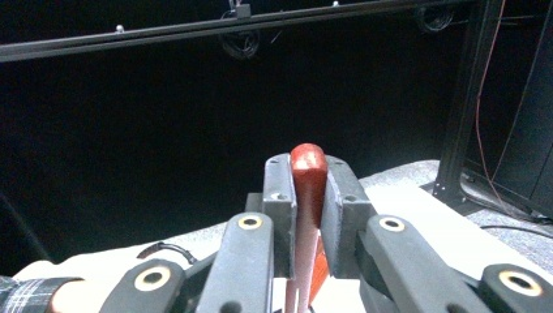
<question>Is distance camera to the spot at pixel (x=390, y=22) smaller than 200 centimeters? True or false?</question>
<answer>true</answer>
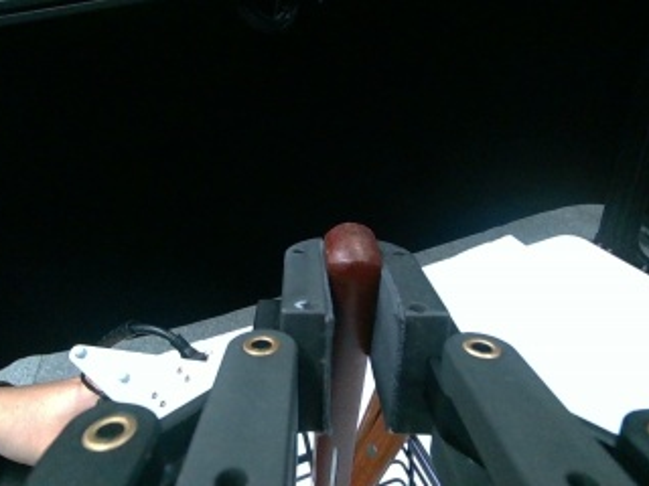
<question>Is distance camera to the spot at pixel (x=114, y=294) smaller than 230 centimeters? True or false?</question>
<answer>true</answer>
